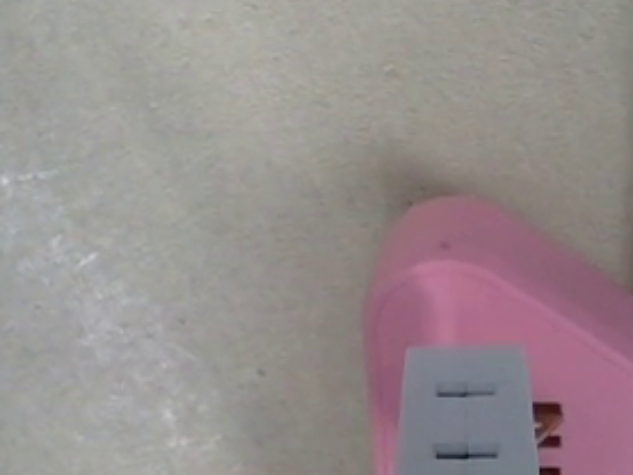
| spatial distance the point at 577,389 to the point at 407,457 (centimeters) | 5.3 |
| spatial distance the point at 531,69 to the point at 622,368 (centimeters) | 6.7 |
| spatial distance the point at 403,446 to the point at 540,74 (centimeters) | 10.1 |
